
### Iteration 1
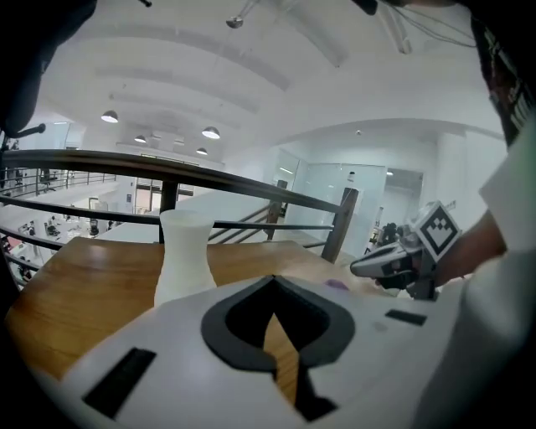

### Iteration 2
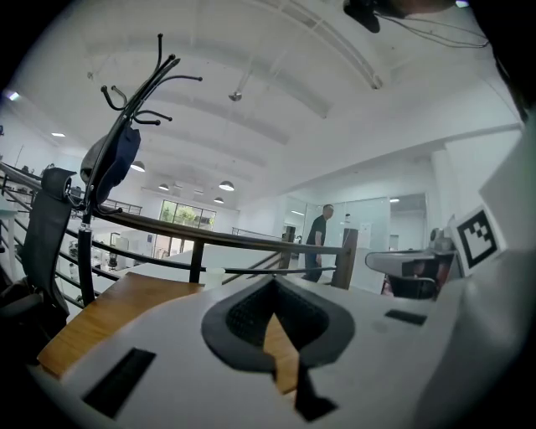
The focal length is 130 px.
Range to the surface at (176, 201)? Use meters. 5.20 meters
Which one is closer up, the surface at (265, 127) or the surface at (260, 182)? the surface at (265, 127)
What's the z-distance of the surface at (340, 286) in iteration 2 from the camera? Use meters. 1.31 meters
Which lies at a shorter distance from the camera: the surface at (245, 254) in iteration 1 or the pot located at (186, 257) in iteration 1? the pot located at (186, 257) in iteration 1
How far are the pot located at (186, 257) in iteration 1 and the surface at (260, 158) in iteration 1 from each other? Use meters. 3.43 meters
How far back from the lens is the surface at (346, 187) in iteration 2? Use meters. 3.38 meters
